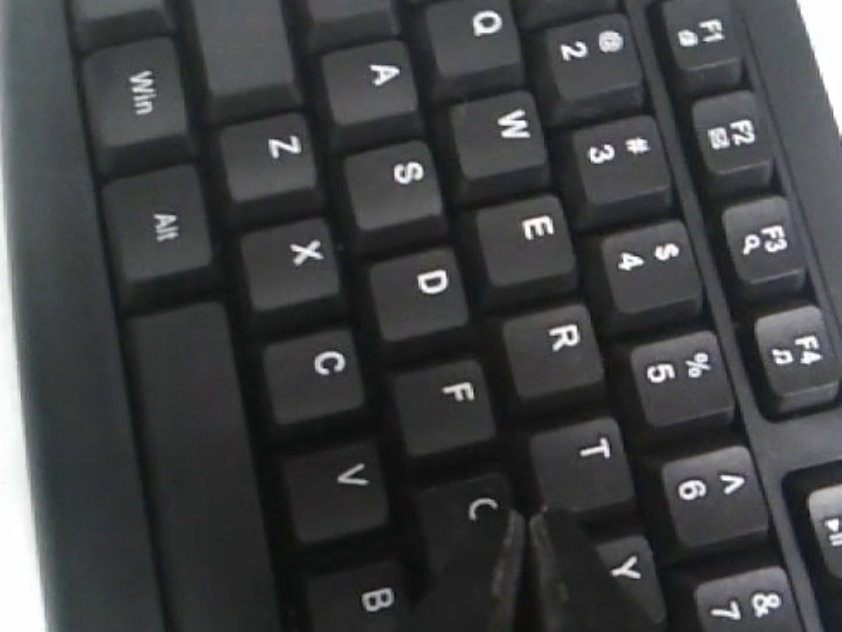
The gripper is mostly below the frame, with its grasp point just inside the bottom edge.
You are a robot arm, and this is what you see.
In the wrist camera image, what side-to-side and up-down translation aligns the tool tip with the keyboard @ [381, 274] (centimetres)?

2.3 cm left, then 4.2 cm up

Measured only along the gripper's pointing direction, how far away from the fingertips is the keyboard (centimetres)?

3.3 cm

